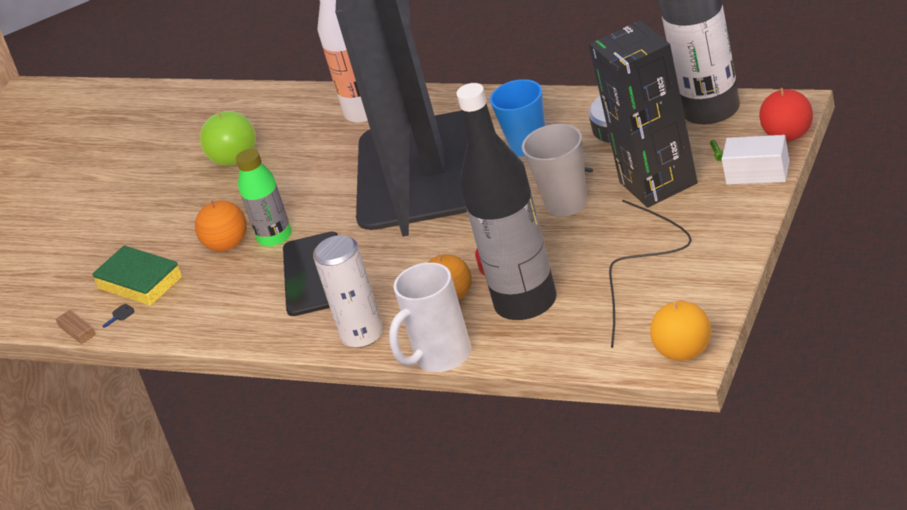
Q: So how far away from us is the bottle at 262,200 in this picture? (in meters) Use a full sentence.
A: Measured from the camera, the bottle at 262,200 is 2.87 m away.
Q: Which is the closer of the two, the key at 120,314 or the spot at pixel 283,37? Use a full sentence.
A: Between the key at 120,314 and the spot at pixel 283,37, the one that comes first in depth is the key at 120,314.
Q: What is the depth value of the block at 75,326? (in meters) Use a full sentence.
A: The image puts the block at 75,326 at a depth of 2.85 m.
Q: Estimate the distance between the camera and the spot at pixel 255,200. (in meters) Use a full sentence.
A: The spot at pixel 255,200 appears at a camera distance of 2.87 m.
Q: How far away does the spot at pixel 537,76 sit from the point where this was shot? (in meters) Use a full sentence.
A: The camera sees the spot at pixel 537,76 at a depth of 4.79 m.
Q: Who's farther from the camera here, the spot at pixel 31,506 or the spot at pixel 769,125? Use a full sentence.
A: Comparing the spot at pixel 31,506 with the spot at pixel 769,125, the object at greater depth is the spot at pixel 31,506.
